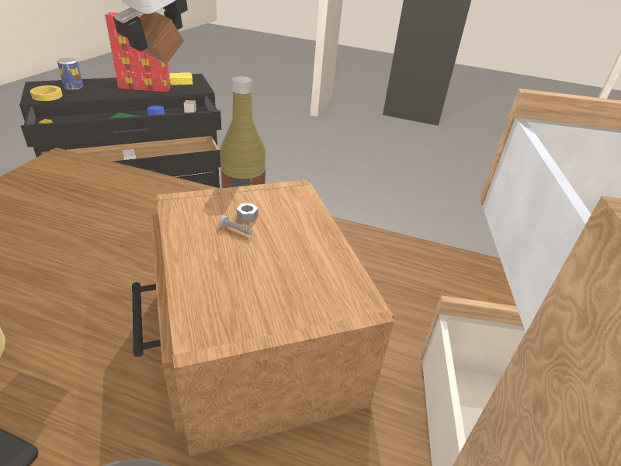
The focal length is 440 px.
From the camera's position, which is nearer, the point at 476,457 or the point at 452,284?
the point at 476,457

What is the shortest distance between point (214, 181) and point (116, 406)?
168.4 centimetres

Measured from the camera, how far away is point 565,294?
232mm

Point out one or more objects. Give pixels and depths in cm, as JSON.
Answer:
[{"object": "bolt", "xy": [226, 222], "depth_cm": 58.6}, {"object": "nut", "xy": [247, 212], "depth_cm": 60.2}, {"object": "block", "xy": [161, 36], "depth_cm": 63.4}]

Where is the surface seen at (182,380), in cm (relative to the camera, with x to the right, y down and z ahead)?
(-12.3, 14.2, 42.5)

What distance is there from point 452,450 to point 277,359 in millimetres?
199

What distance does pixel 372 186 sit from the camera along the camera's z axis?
2323mm

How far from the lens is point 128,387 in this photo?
1.883 ft

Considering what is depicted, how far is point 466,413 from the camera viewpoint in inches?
22.18

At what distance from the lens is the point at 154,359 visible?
611mm

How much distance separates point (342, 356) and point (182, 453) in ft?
0.724

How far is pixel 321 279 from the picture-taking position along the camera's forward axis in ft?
1.724

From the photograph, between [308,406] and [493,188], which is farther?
[308,406]

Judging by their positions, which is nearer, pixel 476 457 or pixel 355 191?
pixel 476 457

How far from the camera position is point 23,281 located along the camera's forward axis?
711mm

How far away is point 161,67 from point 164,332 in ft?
5.358

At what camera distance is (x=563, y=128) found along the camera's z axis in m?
0.392

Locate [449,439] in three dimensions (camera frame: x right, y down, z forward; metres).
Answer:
(0.145, 0.215, 0.458)
